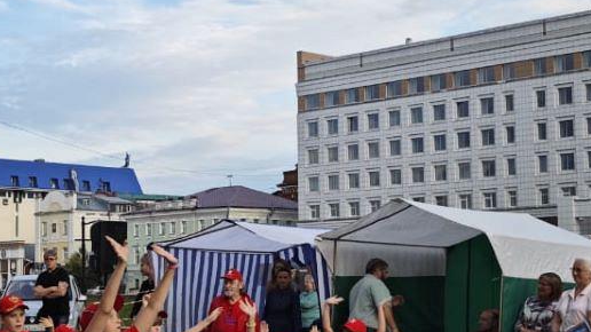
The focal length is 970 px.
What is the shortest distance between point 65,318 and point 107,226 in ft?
17.9

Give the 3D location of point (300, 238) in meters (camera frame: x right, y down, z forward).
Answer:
(0.07, 1.26, 16.97)

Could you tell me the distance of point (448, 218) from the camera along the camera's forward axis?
14732mm

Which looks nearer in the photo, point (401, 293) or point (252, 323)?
point (252, 323)

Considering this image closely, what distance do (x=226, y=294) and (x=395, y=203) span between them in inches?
193

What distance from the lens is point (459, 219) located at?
1465 cm

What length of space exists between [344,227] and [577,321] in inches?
202

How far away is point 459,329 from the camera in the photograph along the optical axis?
17.5 m

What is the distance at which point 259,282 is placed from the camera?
56.3 ft

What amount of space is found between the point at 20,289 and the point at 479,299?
1614cm

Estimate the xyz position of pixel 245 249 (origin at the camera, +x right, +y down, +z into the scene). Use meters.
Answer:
(-0.86, 1.42, 16.61)

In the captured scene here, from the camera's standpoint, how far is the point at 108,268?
961cm

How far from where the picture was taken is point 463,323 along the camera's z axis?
1758 cm

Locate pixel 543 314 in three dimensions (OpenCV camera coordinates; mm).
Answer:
(3027, 1842, 12488)

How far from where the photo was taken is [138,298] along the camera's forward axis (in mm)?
19392

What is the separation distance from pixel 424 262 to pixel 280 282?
4295mm

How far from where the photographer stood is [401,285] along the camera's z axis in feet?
58.7

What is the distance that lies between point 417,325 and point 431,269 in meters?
1.04

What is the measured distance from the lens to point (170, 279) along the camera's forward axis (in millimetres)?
6004
